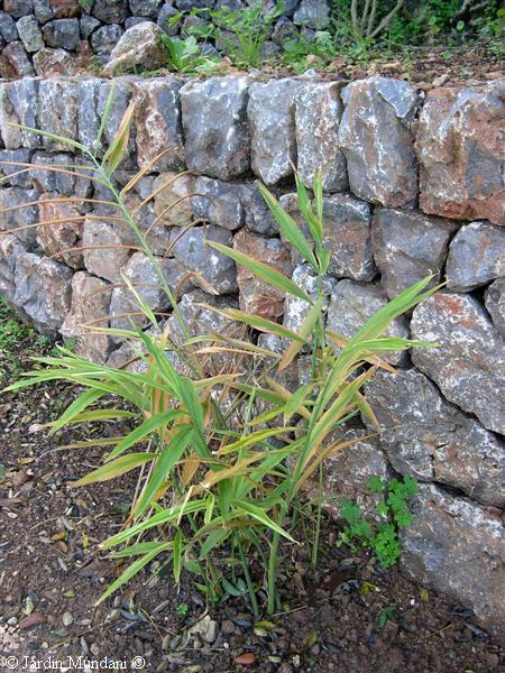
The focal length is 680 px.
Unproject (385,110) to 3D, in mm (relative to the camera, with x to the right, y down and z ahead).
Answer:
(344, -585, 1768)

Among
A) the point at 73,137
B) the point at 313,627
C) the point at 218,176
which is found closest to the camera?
the point at 313,627

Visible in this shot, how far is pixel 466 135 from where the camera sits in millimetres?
1621

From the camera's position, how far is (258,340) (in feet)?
7.80

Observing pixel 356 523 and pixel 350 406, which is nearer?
pixel 350 406

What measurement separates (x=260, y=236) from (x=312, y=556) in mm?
1050

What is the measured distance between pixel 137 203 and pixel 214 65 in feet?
2.07

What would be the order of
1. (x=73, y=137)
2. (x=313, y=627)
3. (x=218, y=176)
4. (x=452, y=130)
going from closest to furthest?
1. (x=452, y=130)
2. (x=313, y=627)
3. (x=218, y=176)
4. (x=73, y=137)

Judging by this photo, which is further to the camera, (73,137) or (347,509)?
(73,137)

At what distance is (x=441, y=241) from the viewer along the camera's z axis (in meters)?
1.76

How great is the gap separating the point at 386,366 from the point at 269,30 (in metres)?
3.26

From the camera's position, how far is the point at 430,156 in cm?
170

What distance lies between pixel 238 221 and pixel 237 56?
110cm

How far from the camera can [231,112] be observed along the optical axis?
222 cm

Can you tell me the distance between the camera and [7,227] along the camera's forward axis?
3684 mm

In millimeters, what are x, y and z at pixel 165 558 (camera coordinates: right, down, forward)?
(-274, 699, 2154)

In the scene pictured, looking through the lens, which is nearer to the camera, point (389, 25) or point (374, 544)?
point (374, 544)

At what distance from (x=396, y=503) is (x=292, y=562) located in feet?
1.24

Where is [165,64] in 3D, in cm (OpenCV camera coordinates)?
(-40, -125, 314)

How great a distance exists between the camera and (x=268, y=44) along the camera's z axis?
167 inches

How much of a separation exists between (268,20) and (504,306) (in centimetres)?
243

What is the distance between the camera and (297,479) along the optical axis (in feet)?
5.66

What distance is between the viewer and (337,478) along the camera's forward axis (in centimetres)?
221
